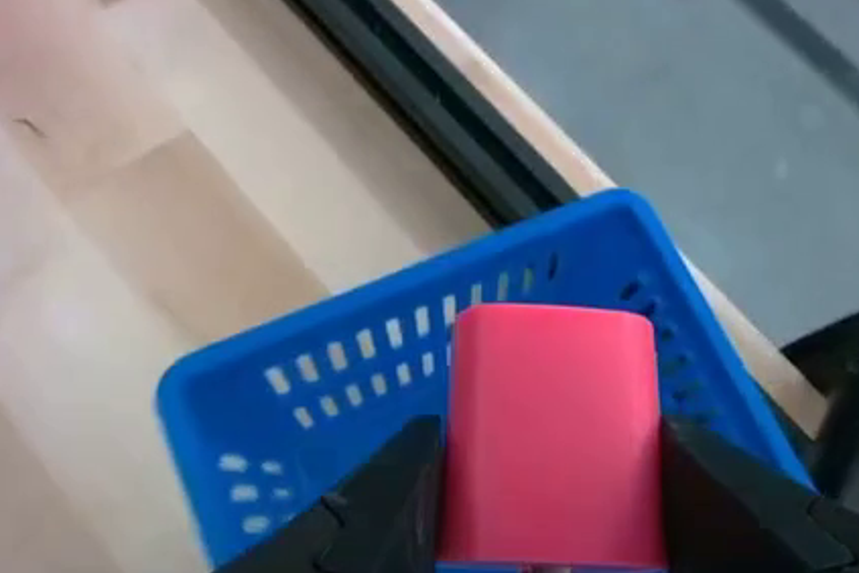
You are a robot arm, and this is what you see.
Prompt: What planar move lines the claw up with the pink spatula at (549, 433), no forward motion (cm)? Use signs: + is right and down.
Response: -0.3, -1.1

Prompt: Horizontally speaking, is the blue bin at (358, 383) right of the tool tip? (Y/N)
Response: N

